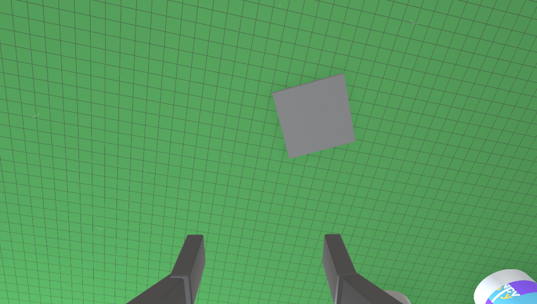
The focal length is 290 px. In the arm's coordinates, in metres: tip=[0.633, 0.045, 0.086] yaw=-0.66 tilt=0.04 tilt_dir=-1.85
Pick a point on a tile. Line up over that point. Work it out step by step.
Tile: at (315, 115)
Where the gripper would land: (261, 151)
Error right in the image ≈ 0.042 m
Error up in the image ≈ 0.032 m
Image right, in the arm's axes = (cos(yaw), sin(yaw)) = (cos(-0.66), sin(-0.66)) = (0.790, -0.613)
Image up, in the arm's axes = (-sin(yaw), cos(yaw)) = (0.613, 0.790)
Move = error right × image right + error up × image up = 0.042 × (0.790, -0.613) + 0.032 × (0.613, 0.790) = (0.053, 0.000) m
New position = tip + move = (0.633, 0.045) + (0.053, 0.000) = (0.686, 0.045) m
Distance to move = √(0.053² + 0.000²) = 0.053 m
Lined up before moving (within 0.02 m)? 0.053 ≥ 0.02, so no
